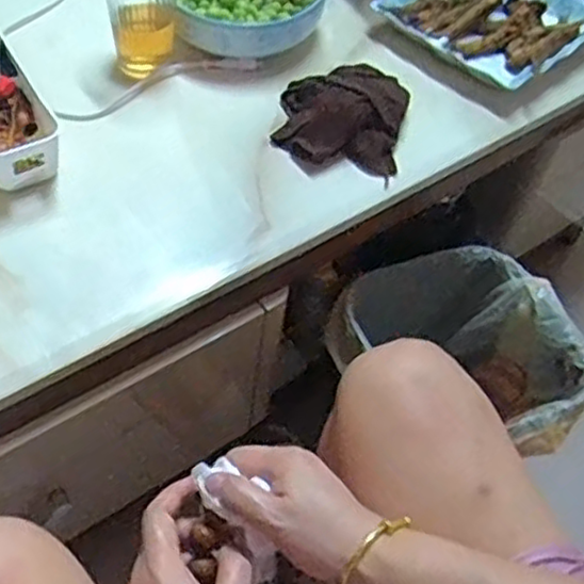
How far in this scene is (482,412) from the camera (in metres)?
0.538

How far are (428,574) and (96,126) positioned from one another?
57.0 cm

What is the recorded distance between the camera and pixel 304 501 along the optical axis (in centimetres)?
47.3

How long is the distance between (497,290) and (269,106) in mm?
355

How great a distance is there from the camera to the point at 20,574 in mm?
449

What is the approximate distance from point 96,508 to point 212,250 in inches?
19.72

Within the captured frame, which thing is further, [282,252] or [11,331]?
[282,252]

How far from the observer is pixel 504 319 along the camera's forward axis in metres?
0.943

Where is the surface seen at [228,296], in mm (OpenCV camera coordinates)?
(-62, 4, 723)

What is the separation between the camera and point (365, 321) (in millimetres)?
1053

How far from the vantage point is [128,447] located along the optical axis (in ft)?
3.393

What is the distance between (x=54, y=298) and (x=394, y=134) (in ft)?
1.311

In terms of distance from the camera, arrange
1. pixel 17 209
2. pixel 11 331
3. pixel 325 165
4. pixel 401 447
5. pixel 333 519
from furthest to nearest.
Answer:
pixel 325 165, pixel 17 209, pixel 11 331, pixel 401 447, pixel 333 519

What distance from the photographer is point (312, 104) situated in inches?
31.98

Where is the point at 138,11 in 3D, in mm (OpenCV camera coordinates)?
(-170, -311, 808)

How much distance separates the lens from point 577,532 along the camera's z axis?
1.228 m

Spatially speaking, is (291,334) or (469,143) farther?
(291,334)

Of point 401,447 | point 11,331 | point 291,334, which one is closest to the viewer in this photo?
point 401,447

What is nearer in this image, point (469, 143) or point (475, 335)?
point (469, 143)

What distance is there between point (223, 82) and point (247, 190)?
175 mm

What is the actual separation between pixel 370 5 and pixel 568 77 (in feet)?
0.837

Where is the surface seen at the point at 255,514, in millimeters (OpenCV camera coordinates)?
(-24, 139, 472)

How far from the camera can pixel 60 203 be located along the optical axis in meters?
0.727
